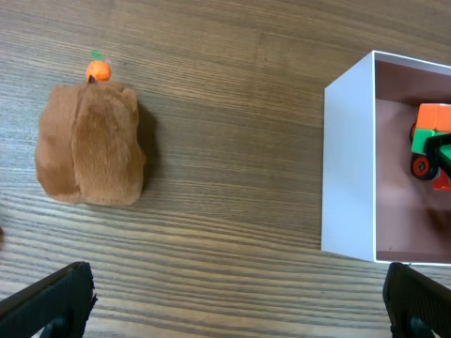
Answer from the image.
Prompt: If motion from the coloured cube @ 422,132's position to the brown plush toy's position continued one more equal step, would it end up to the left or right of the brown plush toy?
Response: left

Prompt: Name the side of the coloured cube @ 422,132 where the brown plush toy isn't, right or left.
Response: right

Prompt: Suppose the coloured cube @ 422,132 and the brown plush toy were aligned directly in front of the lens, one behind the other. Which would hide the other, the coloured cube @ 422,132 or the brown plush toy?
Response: the brown plush toy

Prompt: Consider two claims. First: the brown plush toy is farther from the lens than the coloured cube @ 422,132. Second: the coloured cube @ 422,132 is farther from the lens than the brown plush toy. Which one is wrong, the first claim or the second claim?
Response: the first claim

